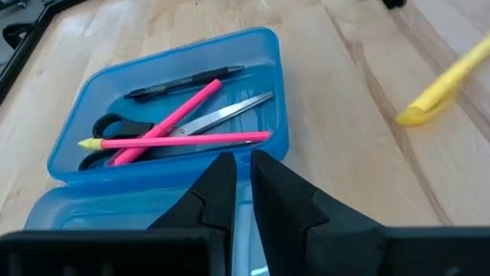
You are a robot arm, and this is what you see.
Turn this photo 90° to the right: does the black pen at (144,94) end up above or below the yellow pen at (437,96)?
Above.
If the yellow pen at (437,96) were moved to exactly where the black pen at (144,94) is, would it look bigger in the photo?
No.
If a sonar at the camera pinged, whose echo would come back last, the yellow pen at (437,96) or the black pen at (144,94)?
The black pen.
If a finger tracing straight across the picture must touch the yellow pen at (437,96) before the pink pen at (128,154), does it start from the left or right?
Right.
